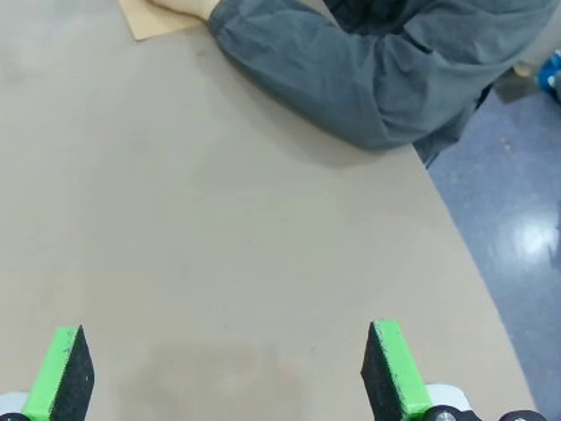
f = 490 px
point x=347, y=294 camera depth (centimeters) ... 47.7
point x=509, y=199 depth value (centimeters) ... 166.6
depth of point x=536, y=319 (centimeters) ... 152.1
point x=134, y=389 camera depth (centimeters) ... 40.6
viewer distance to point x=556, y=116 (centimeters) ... 188.2
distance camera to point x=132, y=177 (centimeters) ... 47.8
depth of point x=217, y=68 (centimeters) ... 54.5
